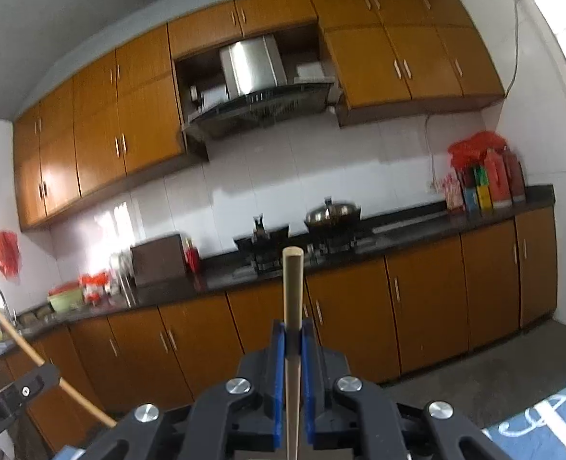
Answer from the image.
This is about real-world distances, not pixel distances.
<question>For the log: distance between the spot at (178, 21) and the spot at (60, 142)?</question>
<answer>1.12 m.</answer>
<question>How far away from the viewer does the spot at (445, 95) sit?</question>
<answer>1.39 m.</answer>
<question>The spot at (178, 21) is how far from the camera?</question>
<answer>1.45 m.</answer>
